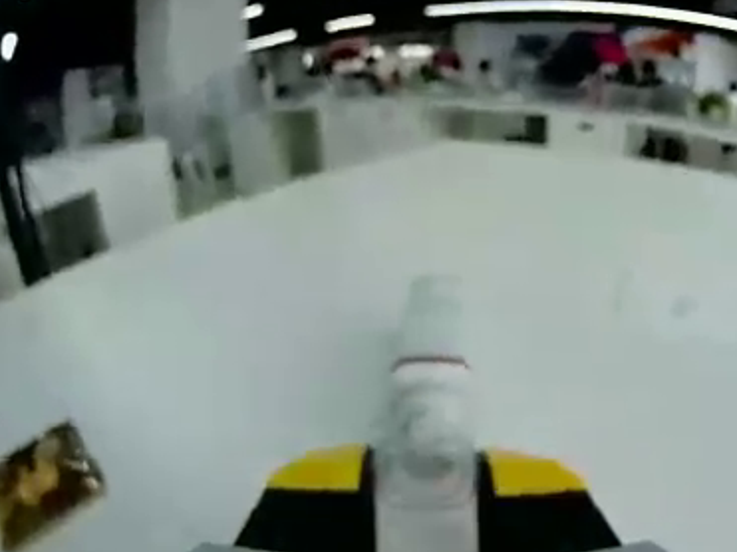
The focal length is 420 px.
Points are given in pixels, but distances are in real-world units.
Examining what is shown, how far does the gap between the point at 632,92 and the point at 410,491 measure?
4.11 metres

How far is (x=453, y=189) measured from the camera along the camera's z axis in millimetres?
498

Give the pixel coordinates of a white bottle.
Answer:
(430, 390)

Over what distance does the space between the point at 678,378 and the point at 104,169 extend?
1961 mm

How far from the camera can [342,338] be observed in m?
0.23

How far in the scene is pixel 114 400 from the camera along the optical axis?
187 mm

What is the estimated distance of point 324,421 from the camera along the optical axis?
17.1 centimetres

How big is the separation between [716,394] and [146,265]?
43.5 centimetres

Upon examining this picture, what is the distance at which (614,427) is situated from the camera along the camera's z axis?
14.3cm

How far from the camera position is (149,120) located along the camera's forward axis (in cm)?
401.9

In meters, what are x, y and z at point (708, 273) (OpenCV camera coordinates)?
(0.257, -0.001, 0.246)

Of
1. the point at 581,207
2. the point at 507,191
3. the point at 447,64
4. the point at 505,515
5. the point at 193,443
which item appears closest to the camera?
the point at 505,515

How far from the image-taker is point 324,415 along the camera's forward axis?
0.572 ft

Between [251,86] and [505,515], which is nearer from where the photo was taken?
[505,515]

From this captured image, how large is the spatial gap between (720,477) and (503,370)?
0.11 m

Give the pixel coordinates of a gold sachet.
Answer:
(44, 481)

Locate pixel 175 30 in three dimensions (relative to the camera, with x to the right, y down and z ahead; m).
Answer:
(-2.078, -2.463, 3.495)

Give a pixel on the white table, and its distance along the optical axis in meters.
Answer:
(732, 366), 0.155 meters

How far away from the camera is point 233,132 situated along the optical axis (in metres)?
3.41

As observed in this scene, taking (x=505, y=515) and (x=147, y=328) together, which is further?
(x=147, y=328)
